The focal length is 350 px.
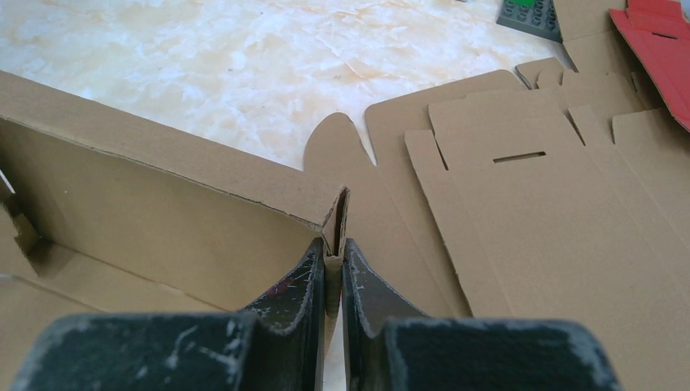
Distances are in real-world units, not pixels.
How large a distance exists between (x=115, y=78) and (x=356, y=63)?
8.70 inches

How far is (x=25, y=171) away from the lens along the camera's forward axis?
18.6 cm

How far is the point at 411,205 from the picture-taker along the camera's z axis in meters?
0.269

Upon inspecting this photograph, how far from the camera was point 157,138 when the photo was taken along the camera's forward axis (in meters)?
0.140

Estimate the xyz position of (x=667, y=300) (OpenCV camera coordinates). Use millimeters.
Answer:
(224, 71, 241)

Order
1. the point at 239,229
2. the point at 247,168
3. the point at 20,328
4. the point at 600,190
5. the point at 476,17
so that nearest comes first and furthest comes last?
the point at 247,168
the point at 239,229
the point at 20,328
the point at 600,190
the point at 476,17

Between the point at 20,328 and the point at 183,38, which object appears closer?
the point at 20,328

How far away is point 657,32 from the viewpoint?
367 mm

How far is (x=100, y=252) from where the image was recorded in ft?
0.733

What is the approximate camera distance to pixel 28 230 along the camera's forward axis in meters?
0.222

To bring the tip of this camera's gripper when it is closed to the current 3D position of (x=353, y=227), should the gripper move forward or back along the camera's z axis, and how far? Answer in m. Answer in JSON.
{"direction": "forward", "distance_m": 0.106}

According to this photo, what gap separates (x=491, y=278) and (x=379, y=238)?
0.080 metres

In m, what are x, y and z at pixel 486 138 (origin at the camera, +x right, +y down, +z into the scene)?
(0.119, -0.050, 0.296)

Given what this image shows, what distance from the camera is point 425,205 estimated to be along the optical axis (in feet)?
0.884

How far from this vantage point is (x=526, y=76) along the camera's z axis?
13.74 inches

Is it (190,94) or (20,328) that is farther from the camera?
(190,94)

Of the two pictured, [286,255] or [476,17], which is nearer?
[286,255]

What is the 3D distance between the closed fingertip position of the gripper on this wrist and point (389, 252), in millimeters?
108

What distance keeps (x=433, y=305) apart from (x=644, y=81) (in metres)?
0.331

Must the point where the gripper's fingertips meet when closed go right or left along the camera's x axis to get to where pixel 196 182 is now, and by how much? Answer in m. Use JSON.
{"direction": "left", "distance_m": 0.051}

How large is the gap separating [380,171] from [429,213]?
0.167 feet

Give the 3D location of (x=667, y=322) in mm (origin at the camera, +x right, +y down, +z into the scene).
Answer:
(217, 83, 234)

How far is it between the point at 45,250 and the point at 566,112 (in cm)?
42.7

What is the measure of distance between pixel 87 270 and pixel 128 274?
27 mm

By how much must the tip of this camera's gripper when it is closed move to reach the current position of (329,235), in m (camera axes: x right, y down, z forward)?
(-0.002, -0.007, -0.023)

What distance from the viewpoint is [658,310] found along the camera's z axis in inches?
9.34

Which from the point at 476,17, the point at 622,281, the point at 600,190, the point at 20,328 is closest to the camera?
the point at 20,328
